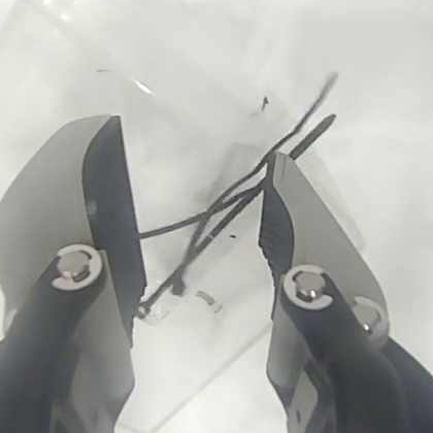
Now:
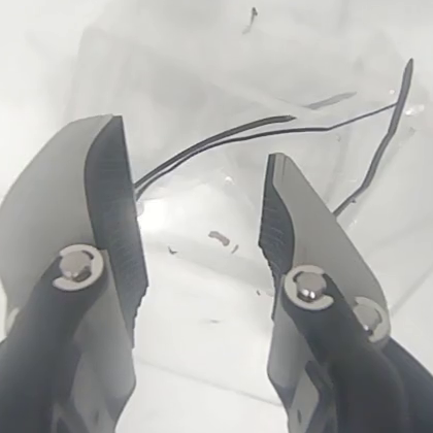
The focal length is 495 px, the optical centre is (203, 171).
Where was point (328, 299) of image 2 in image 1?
on the gripper
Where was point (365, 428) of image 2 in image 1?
on the gripper
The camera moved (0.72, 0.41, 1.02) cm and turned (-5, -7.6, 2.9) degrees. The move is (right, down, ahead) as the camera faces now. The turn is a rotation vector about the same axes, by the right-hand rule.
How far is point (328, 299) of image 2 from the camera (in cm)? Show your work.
In image 1: it moves with the camera, so can't triangulate
Depth ≈ 8.8 cm
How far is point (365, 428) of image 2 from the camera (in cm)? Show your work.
In image 1: it moves with the camera, so can't triangulate
Depth ≈ 6.8 cm
